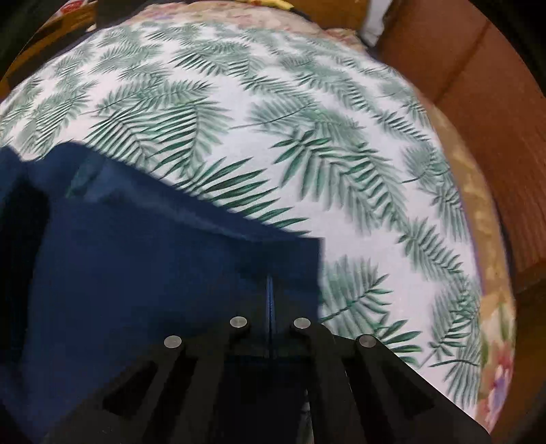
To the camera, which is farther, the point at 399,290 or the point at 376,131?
the point at 376,131

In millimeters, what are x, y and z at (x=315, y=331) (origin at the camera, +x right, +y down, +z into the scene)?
(19, 42, 77)

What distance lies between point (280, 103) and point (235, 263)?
0.197 m

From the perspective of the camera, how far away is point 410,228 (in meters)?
0.181

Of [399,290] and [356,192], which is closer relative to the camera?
[399,290]

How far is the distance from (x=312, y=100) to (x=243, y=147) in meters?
0.145

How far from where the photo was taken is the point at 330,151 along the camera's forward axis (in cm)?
19.7

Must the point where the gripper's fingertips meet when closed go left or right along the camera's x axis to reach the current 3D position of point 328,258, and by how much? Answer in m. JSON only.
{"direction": "right", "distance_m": 0.042}

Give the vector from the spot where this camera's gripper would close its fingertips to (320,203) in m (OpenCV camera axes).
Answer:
(0.041, -0.055, 0.034)

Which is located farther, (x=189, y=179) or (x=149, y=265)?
(x=189, y=179)

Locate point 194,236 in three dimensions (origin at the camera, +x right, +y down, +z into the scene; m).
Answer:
(-0.045, 0.006, 0.125)

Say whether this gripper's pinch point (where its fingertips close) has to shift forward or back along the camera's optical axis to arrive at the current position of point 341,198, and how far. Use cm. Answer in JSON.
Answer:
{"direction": "forward", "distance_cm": 4.4}

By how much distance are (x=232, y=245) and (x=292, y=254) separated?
3.9 cm

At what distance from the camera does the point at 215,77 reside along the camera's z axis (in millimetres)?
231

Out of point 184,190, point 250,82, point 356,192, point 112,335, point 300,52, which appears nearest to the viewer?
point 112,335

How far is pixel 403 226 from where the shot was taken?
0.592 feet

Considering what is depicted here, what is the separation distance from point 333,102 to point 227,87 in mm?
149

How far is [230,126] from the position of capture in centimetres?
18.5

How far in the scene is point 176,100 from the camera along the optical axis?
7.53 inches

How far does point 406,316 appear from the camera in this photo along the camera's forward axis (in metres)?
0.134

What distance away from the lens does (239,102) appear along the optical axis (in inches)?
8.21

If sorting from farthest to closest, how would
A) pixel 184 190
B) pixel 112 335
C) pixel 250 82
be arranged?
1. pixel 250 82
2. pixel 184 190
3. pixel 112 335

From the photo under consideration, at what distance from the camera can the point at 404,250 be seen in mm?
167

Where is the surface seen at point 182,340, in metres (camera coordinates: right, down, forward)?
(-0.033, 0.044, 0.068)

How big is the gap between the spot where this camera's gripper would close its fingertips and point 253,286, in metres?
0.013

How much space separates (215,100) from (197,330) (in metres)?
0.225

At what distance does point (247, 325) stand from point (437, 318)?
0.606 feet
